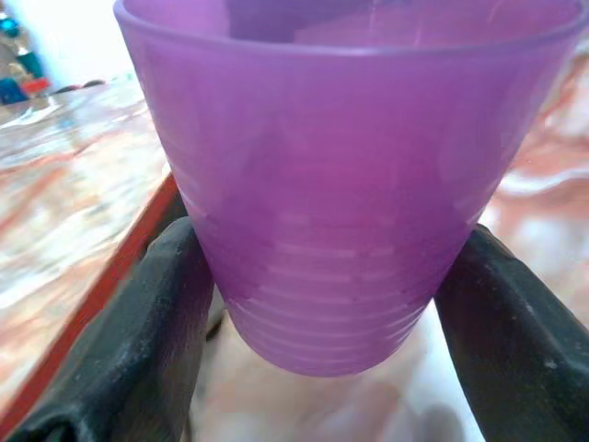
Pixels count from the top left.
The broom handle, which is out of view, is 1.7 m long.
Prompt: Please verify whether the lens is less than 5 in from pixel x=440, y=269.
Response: Yep

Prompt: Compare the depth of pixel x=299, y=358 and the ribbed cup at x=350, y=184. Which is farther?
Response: pixel x=299, y=358

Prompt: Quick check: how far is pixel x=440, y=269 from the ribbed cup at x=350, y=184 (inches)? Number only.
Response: 1.2

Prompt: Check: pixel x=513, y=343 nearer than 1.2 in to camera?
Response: Nope

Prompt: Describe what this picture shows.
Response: A purple plastic cup is held between two dark gripper fingers, above a blurry surface with a reddish and white marbled pattern.

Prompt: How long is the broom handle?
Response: The broom handle is 1.7 m long.

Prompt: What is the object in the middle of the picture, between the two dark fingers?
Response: It is a purple plastic cup.

